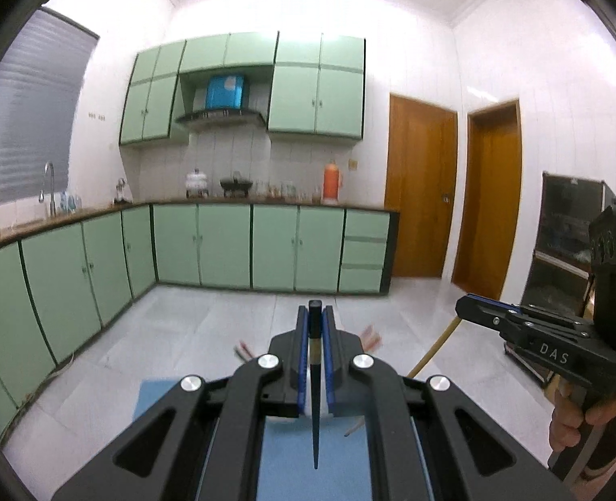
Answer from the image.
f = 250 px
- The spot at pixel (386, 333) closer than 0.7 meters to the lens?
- no
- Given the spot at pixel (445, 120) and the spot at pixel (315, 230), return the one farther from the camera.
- the spot at pixel (445, 120)
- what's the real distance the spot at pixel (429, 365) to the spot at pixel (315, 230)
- about 1.27 meters
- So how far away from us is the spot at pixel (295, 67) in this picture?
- about 1.67 meters
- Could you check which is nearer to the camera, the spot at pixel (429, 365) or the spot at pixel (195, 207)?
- the spot at pixel (429, 365)
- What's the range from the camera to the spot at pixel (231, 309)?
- about 1.76 meters
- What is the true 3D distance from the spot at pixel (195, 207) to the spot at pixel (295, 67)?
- about 1.45 meters
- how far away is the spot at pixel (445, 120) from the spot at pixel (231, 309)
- about 2.90 meters
